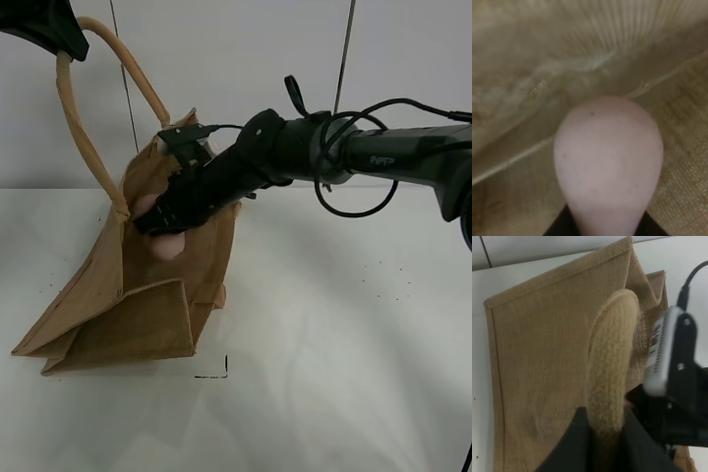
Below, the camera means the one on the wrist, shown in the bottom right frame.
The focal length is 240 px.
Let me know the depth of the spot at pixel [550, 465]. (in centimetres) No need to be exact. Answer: That's 7 centimetres.
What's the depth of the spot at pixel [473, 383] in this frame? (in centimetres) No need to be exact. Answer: I'd estimate 43 centimetres.
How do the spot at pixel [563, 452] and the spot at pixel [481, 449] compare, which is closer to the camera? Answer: That's the spot at pixel [563, 452].
